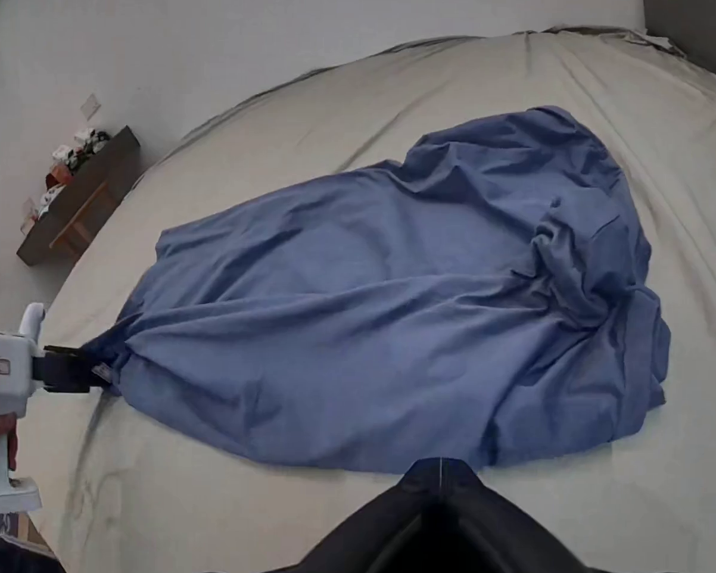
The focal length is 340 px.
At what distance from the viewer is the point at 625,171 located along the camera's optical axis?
0.27 metres

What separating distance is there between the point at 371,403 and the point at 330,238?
19.6 cm

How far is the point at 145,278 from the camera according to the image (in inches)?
20.08

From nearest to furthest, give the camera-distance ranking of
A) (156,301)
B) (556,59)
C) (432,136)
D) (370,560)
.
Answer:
(370,560) → (432,136) → (156,301) → (556,59)

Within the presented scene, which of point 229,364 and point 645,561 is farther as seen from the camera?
point 229,364

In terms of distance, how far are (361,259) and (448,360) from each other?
0.14 metres

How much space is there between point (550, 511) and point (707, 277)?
0.21 m

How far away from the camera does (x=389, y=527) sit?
66mm

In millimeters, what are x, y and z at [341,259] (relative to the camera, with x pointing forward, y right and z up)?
(328, -16, 25)

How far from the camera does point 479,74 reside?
22.85 inches

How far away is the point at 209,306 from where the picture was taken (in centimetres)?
34.7

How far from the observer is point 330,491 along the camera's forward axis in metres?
0.19

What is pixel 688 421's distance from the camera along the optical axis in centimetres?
11.8

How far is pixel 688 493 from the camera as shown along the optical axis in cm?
9.4

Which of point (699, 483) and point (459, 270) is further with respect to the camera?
point (459, 270)

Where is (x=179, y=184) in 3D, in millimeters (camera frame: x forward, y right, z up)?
(813, -479, 269)

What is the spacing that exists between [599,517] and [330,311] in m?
0.23

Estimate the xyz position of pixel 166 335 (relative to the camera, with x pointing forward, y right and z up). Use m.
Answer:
(0.356, -0.223, -0.048)

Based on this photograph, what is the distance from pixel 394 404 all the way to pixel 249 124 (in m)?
0.98

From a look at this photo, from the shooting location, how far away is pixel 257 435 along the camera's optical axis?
0.776 ft

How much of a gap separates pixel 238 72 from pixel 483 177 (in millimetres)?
1345

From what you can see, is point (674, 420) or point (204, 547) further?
point (204, 547)

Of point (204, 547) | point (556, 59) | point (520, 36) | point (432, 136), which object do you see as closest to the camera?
point (204, 547)
